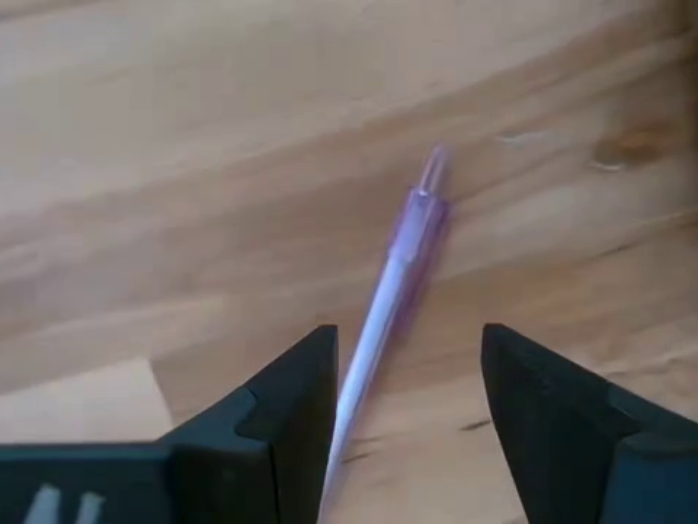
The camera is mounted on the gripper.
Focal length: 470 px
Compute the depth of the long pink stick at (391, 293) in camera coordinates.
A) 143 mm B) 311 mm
A) 143 mm
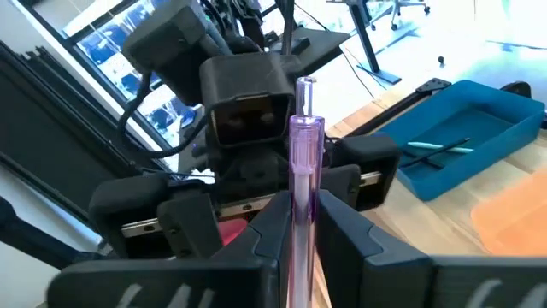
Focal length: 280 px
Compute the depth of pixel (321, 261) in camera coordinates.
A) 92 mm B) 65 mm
A) 92 mm
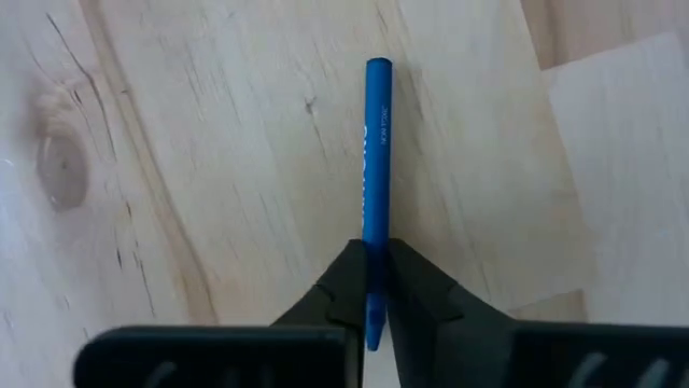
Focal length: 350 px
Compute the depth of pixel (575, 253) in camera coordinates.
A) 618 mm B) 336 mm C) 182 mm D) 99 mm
D) 99 mm
